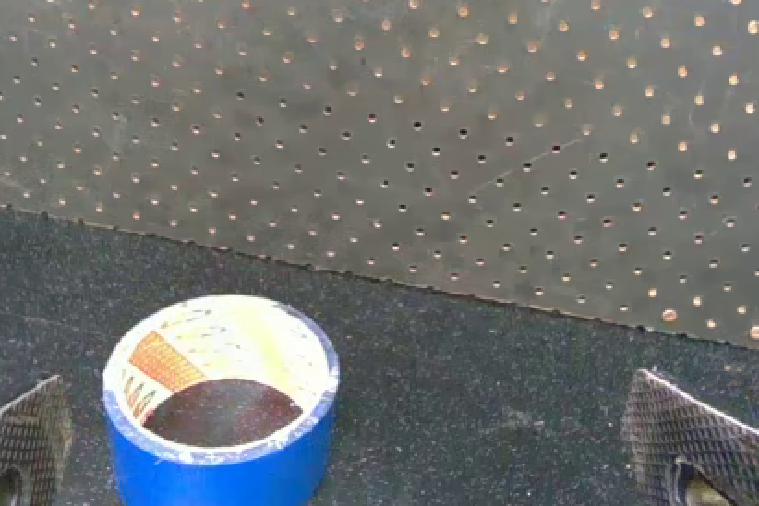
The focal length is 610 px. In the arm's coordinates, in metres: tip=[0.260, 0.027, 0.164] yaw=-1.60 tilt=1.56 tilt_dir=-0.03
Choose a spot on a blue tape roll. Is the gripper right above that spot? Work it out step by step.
Blue tape roll: at (220, 410)
Where the gripper would land: below the picture
Gap right in the picture ≈ -0.044 m
Gap up in the picture ≈ 0.121 m
Picture right, in the arm's axes = (cos(yaw), sin(yaw)) = (cos(-1.60), sin(-1.60)) = (-0.029, -1.000)
Picture up, in the arm's axes = (-sin(yaw), cos(yaw)) = (1.000, -0.029)
Move = gap right × picture right + gap up × picture up = -0.044 × (-0.029, -1.000) + 0.121 × (1.000, -0.029) = (0.122, 0.040) m
Target = tip + move = (0.260, 0.027) + (0.122, 0.040) = (0.382, 0.067) m
Distance to move = √(0.122² + 0.040²) = 0.128 m
Lined up (within 0.02 m)? 0.128 ≥ 0.02, so no
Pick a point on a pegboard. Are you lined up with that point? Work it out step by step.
Pegboard: at (538, 98)
Where the gripper would land: below the picture
Gap right in the picture ≈ 0.099 m
Gap up in the picture ≈ 0.236 m
Picture right, in the arm's axes = (cos(yaw), sin(yaw)) = (cos(-1.60), sin(-1.60)) = (-0.029, -1.000)
Picture up, in the arm's axes = (-sin(yaw), cos(yaw)) = (1.000, -0.029)
Move = gap right × picture right + gap up × picture up = 0.099 × (-0.029, -1.000) + 0.236 × (1.000, -0.029) = (0.233, -0.106) m
Target = tip + move = (0.260, 0.027) + (0.233, -0.106) = (0.493, -0.079) m
Distance to move = √(0.233² + (-0.106)²) = 0.256 m
Lined up (within 0.02 m)? 0.256 ≥ 0.02, so no
